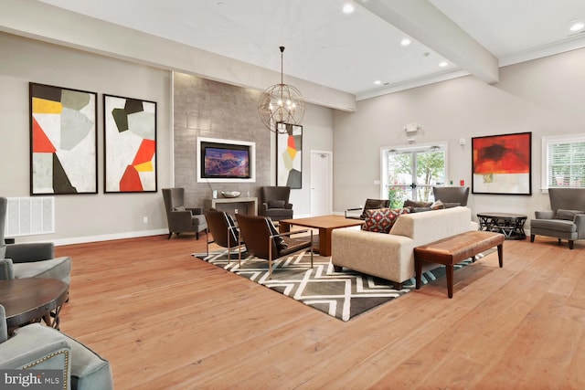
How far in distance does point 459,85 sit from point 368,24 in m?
3.45

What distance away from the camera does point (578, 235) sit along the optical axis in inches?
207

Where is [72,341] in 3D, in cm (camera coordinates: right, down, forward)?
(-95, 63, 135)

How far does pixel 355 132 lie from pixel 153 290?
776cm

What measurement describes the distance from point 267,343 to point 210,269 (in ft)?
6.77

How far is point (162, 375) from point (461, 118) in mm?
7827

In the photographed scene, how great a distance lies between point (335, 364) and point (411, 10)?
449 cm

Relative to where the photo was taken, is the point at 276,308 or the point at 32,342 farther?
the point at 276,308

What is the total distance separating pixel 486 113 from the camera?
6965mm

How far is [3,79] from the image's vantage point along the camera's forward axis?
16.5 ft

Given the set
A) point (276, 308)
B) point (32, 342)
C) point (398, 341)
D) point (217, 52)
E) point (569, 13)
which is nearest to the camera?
point (32, 342)

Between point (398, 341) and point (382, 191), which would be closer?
point (398, 341)

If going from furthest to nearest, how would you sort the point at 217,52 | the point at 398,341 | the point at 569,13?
1. the point at 217,52
2. the point at 569,13
3. the point at 398,341

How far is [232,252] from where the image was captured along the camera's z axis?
16.6 feet

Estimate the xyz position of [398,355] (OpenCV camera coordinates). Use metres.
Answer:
(0.70, 1.07, 2.08)

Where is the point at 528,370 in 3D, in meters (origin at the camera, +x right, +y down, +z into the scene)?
(1.45, 1.07, 1.92)

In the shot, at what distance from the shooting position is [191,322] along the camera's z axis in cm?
258

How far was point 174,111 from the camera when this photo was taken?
22.3ft

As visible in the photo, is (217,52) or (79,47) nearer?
(79,47)

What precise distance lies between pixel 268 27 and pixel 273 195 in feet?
13.7

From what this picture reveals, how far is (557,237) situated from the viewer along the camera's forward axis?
213 inches

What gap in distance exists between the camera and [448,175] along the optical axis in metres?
7.66

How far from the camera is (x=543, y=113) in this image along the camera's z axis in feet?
20.5
